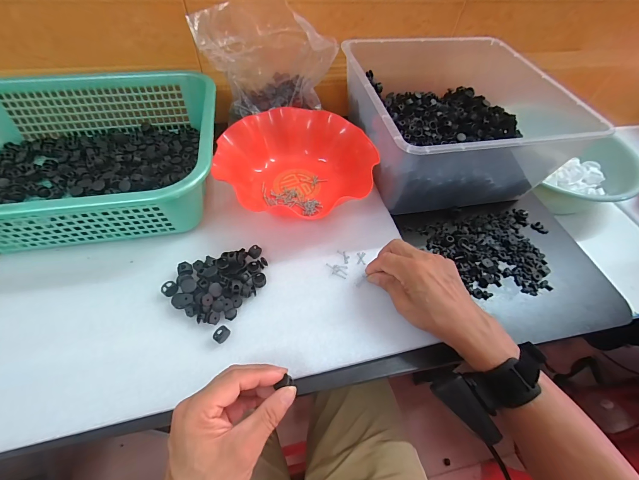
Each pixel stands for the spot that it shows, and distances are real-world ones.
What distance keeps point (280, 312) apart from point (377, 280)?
0.125 metres

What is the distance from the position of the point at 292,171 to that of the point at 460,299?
314mm

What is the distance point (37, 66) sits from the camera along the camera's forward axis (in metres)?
0.473

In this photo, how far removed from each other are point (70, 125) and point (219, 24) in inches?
12.30

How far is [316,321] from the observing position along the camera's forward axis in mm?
347

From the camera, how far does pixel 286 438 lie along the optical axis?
2.984ft

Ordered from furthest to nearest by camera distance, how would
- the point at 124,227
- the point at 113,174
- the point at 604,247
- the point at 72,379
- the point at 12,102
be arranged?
the point at 604,247
the point at 12,102
the point at 113,174
the point at 124,227
the point at 72,379

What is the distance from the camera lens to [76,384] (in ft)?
0.962

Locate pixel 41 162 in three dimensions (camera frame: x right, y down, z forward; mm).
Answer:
(-430, -120, 458)

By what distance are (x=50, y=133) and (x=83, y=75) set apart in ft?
0.399

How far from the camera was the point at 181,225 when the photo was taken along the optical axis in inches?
15.17

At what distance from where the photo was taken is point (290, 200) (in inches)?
17.80

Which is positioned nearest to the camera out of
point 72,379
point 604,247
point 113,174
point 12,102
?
point 72,379

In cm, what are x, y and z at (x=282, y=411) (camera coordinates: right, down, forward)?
(-3.1, 14.5, 25.1)

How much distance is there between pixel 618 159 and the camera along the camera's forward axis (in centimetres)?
61.6

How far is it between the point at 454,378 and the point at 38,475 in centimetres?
106.0

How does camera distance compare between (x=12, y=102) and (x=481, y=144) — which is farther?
(x=12, y=102)

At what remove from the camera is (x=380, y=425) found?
0.446 meters

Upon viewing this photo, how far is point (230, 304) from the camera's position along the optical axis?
1.113ft

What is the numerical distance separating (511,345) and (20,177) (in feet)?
2.229

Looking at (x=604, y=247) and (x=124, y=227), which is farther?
(x=604, y=247)

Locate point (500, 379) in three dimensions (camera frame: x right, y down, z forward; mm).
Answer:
(176, 135, 288)

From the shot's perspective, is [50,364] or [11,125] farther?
[11,125]
